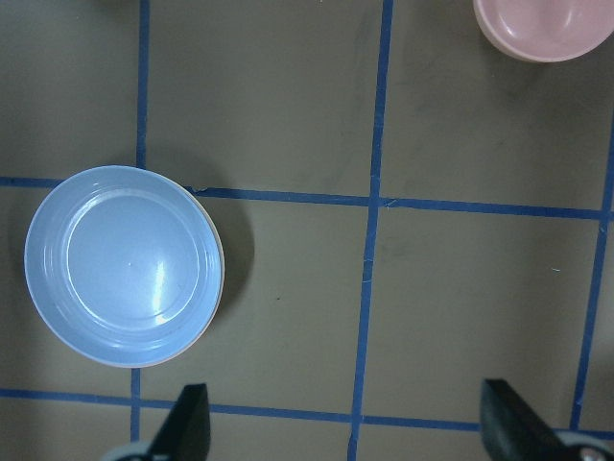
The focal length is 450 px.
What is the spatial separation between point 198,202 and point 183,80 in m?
0.129

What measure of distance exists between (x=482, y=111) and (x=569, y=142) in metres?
0.094

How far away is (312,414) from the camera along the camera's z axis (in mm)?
496

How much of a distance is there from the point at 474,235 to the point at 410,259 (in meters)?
0.070

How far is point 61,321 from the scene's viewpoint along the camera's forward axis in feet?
1.535

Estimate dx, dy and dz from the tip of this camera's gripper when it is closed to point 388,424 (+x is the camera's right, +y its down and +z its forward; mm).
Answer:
(76, 156, 333)

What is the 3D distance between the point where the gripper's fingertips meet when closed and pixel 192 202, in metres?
0.321

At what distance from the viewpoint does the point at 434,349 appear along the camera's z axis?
0.481 meters

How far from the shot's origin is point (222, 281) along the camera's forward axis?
44.9 centimetres

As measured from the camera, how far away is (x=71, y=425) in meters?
0.508

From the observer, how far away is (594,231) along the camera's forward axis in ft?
1.498

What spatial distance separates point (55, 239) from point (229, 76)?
249 mm

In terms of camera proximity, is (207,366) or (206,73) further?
(207,366)

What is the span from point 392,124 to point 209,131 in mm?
189

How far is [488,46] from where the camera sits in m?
0.445

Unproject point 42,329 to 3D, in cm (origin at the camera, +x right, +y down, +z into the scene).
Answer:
(-29.7, 11.1, 49.7)

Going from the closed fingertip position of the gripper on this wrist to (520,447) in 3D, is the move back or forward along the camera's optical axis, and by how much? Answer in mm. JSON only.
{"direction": "back", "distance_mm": 40}

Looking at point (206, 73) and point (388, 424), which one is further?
point (388, 424)

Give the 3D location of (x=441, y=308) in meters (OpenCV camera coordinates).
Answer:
(0.141, 0.083, 0.475)

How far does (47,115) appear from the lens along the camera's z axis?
0.468m

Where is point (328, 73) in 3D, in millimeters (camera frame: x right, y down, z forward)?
(20, -159, 453)

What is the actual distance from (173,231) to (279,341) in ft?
0.538

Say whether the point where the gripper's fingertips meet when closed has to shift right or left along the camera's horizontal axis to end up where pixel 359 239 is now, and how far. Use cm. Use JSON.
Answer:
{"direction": "right", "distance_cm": 4.1}

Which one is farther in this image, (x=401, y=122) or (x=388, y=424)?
(x=388, y=424)

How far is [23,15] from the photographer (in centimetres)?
45.7
